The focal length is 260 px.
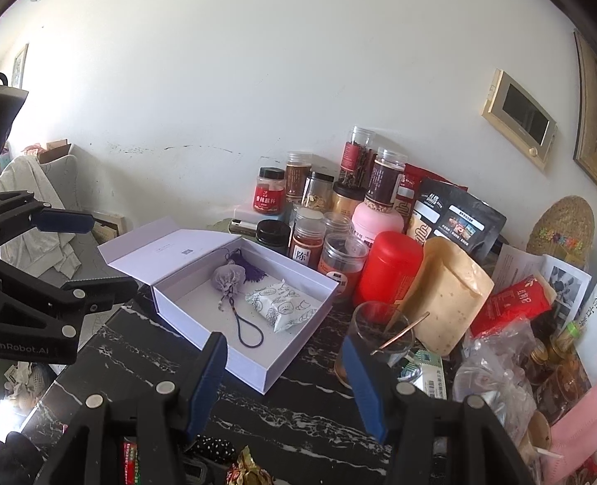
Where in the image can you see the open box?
(203,319)

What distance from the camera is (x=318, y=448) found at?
233 millimetres

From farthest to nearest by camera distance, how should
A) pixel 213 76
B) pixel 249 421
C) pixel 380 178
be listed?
1. pixel 213 76
2. pixel 380 178
3. pixel 249 421

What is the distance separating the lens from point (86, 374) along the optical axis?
0.230m

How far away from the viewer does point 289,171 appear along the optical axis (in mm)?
572

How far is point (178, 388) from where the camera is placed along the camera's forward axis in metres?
0.067

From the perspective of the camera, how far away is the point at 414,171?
0.525 metres

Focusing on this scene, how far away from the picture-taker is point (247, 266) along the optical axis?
517mm

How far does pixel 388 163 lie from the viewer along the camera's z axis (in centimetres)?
44.1

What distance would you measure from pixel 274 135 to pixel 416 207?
37.0 centimetres

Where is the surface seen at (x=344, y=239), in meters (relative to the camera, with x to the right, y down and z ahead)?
(0.088, -0.007, 0.482)

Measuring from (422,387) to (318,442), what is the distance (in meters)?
0.149

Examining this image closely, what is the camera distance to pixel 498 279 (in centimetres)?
40.7

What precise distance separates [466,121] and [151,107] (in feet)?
2.822

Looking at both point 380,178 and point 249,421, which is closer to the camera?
point 249,421

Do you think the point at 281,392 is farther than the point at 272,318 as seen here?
No

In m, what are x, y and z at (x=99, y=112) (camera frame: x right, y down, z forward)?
(-0.727, -0.520, 0.641)

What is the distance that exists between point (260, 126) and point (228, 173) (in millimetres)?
158
